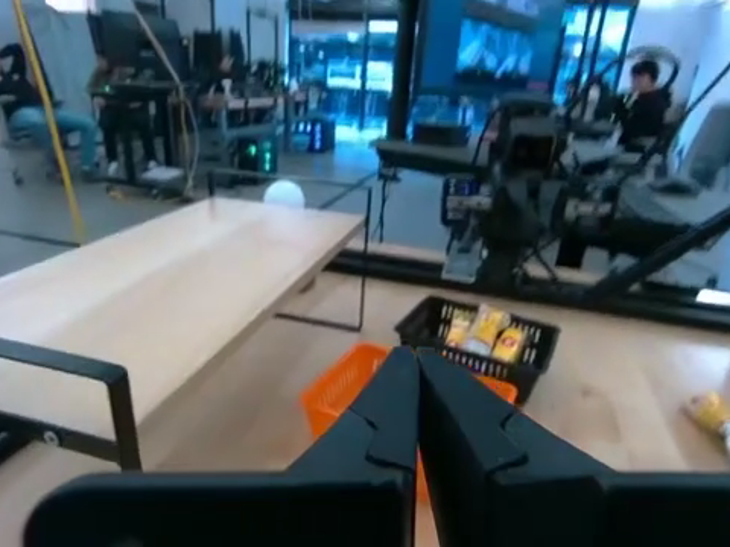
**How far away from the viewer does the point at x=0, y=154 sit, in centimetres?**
402.3 cm

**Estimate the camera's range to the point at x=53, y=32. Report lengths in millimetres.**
3661 mm

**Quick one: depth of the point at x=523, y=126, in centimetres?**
52.6 cm

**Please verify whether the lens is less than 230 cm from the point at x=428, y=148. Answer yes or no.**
yes

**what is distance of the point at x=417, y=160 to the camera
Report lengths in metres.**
1.207 m

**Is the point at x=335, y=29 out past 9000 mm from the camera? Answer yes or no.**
no

